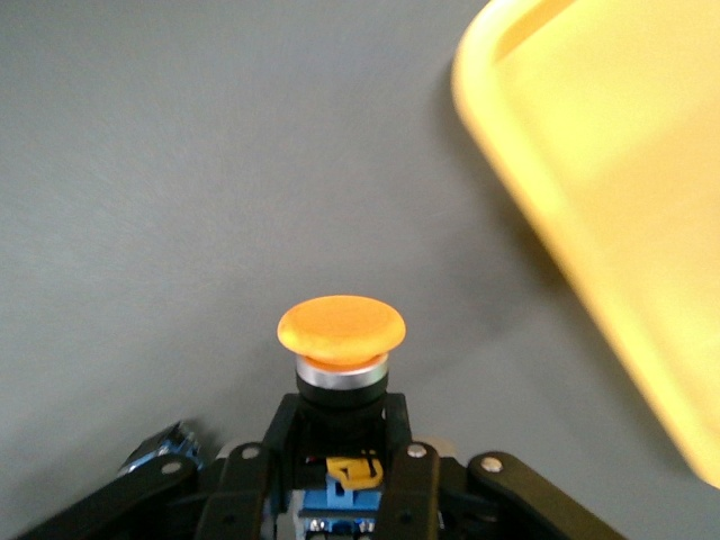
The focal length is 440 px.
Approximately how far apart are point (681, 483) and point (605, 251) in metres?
0.190

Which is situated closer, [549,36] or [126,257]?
[549,36]

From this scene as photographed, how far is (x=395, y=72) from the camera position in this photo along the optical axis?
228 mm

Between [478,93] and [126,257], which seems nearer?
[478,93]

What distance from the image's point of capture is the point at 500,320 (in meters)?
0.270

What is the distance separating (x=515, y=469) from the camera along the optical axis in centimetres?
10.7

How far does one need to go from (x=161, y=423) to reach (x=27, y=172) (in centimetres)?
17.4

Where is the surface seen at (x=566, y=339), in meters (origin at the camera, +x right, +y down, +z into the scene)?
(0.129, 0.043, 0.274)

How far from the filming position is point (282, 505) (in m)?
0.128

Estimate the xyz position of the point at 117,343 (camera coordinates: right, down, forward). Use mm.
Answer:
(-155, 46, 274)

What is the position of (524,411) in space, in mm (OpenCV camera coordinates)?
(108, 93, 290)

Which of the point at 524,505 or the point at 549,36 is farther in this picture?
the point at 549,36

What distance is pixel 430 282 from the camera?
263 mm

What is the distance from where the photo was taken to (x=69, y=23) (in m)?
0.221

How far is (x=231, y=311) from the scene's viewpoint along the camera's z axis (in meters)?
0.268

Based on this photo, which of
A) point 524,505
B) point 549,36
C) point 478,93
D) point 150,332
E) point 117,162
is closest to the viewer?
point 524,505

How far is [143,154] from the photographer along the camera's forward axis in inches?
9.46

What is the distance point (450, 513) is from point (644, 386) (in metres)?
0.202

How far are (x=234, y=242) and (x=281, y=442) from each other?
15.4cm

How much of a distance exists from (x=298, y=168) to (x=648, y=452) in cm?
30.3

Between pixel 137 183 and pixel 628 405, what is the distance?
0.338m

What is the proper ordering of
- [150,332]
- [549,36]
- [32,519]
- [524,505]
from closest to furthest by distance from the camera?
[524,505], [549,36], [150,332], [32,519]

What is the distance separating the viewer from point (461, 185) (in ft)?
0.807
